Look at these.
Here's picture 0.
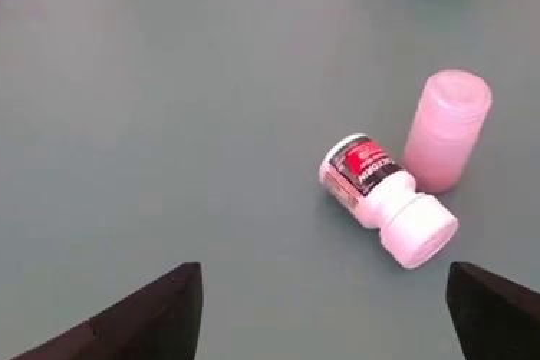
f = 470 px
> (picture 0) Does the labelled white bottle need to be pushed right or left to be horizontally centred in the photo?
left
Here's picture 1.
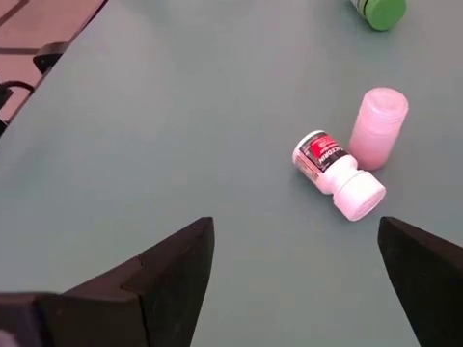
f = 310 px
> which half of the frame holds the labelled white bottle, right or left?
right
